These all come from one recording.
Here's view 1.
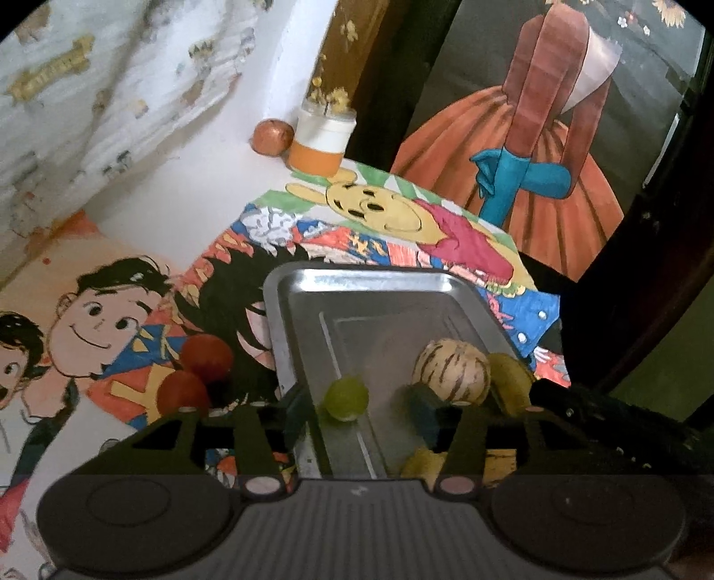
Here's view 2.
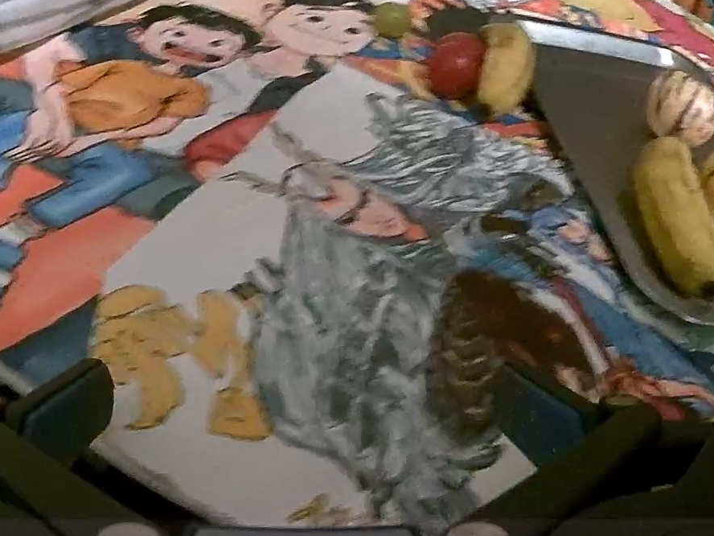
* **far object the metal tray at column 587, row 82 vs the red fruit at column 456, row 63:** the metal tray
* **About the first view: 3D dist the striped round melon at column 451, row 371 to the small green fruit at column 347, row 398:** 6.3 centimetres
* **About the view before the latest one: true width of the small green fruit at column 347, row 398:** 2.6 centimetres
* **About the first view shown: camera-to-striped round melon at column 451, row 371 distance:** 18.9 centimetres
